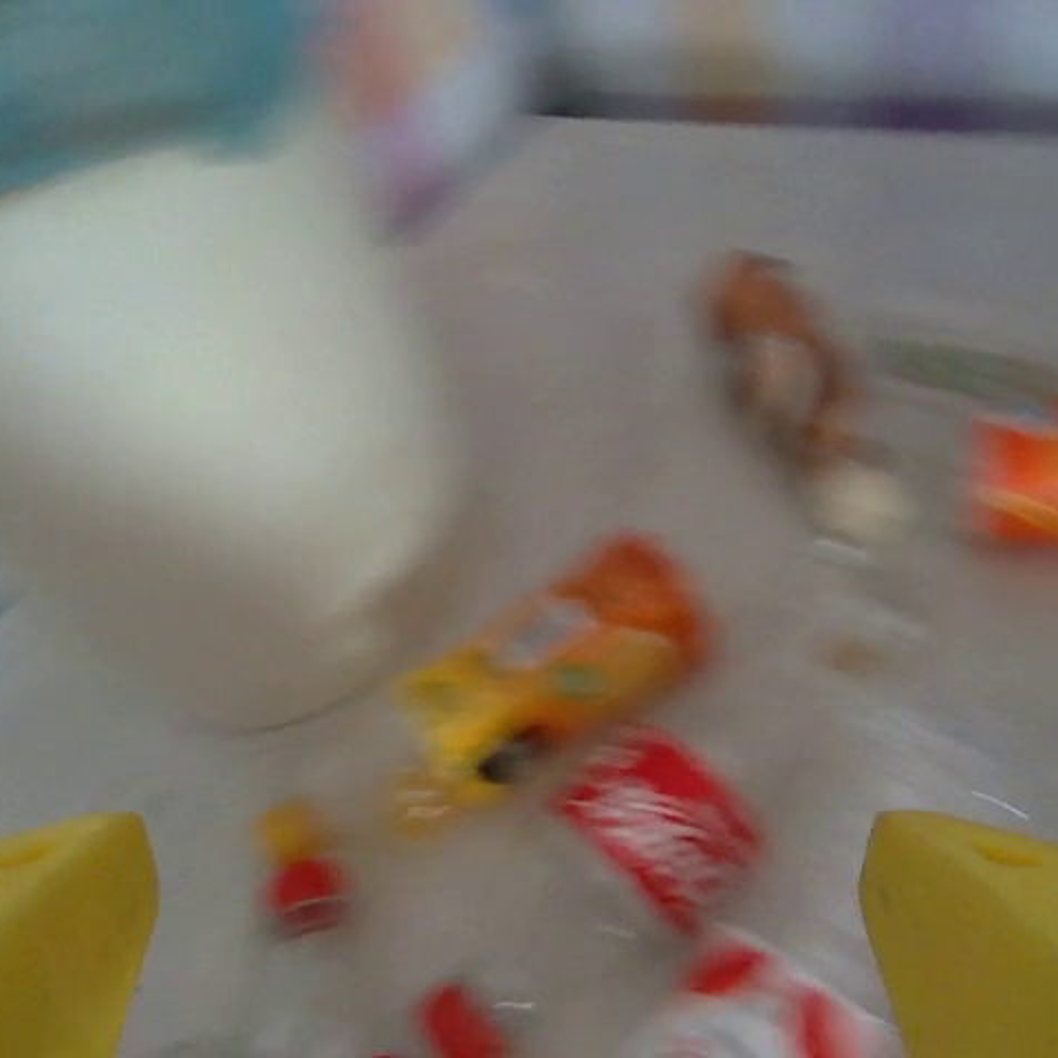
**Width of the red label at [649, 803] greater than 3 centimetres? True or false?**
true

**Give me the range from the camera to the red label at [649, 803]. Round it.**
29 centimetres

